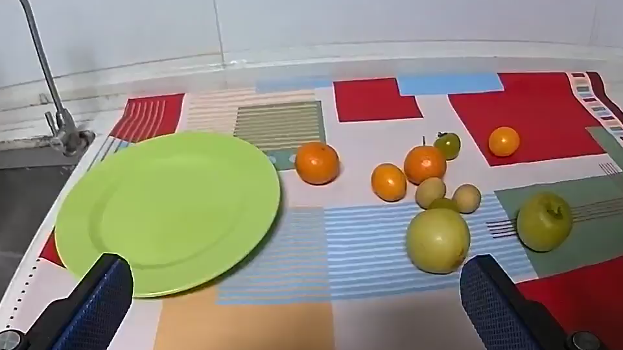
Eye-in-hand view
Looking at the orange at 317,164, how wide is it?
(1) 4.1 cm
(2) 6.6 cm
(1)
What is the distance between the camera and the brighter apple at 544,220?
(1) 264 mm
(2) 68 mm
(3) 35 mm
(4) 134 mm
(1)
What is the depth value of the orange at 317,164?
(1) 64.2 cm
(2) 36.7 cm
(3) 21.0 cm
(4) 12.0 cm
(2)
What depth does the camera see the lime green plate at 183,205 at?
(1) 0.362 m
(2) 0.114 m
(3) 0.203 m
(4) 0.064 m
(1)
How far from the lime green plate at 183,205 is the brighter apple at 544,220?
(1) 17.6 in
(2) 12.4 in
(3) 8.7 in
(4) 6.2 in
(2)
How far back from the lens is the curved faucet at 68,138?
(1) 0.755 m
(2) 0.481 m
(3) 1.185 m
(2)
